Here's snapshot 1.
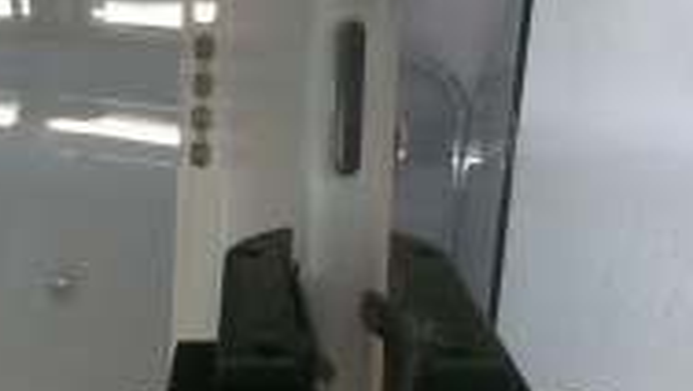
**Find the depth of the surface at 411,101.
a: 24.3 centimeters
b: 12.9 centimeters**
a

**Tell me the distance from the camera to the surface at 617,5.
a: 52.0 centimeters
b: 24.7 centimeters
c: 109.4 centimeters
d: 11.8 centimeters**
b

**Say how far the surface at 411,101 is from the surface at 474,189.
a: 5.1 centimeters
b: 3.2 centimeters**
b

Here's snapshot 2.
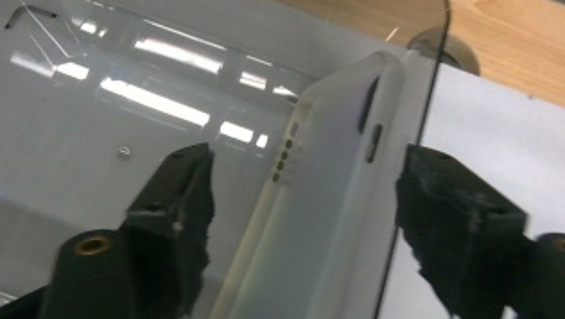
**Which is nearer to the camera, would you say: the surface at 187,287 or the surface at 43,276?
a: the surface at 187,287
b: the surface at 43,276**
a

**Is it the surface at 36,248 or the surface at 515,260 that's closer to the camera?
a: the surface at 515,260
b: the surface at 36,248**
a

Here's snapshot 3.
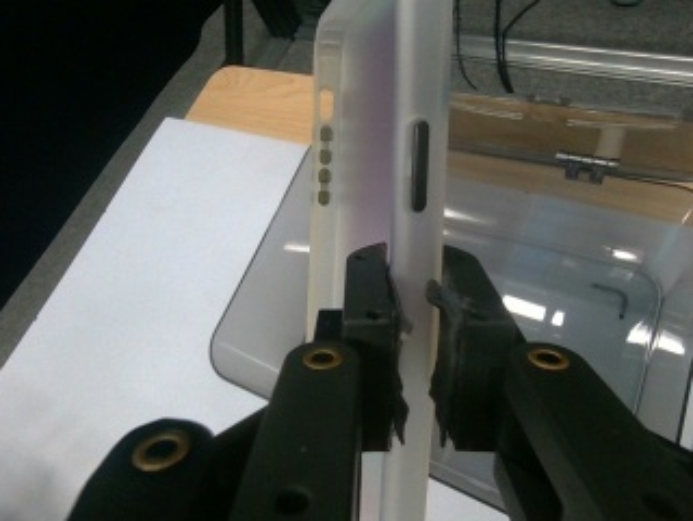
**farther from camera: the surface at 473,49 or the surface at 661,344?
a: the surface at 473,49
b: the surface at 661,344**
a

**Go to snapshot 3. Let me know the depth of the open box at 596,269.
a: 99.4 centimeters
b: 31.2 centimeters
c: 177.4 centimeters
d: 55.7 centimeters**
b

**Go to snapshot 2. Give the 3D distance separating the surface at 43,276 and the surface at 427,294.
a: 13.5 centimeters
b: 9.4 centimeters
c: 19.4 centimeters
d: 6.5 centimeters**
c

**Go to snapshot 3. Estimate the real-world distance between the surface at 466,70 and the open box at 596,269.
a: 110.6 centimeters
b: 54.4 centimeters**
a

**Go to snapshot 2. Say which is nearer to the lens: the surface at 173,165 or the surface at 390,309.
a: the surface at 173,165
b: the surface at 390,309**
a

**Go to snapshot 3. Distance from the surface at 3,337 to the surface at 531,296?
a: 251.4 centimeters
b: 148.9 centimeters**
b

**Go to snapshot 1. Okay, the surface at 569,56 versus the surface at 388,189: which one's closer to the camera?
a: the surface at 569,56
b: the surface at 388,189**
b

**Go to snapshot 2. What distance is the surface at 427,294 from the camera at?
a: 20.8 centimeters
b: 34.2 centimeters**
a

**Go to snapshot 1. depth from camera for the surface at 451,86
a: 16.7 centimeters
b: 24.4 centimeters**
b

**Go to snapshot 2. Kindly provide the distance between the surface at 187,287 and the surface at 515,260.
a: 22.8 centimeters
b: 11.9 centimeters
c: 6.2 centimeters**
c

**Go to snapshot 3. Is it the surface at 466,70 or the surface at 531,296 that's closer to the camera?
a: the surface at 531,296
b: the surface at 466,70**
a

